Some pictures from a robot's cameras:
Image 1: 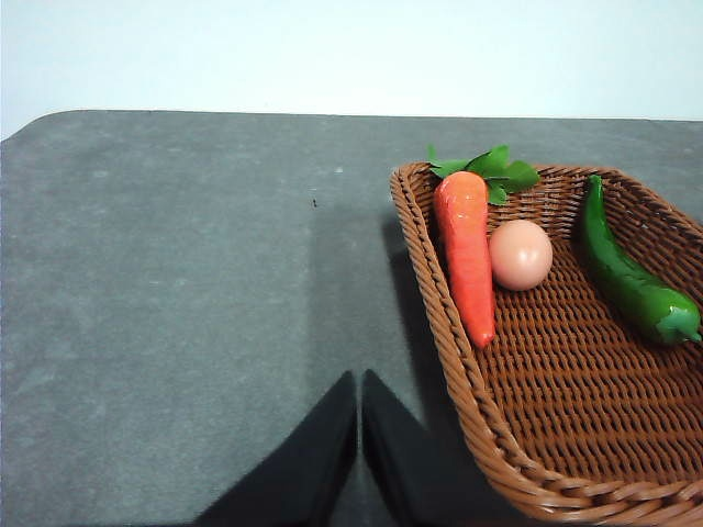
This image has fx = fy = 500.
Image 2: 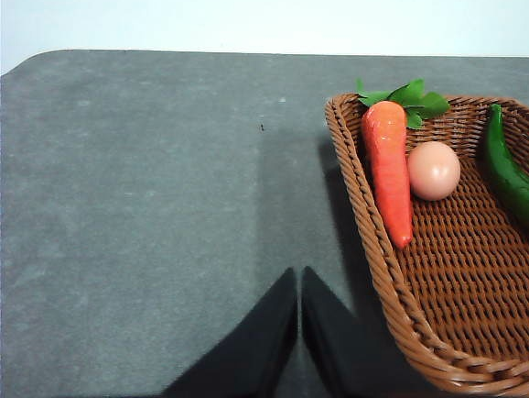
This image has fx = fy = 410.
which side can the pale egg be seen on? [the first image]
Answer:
right
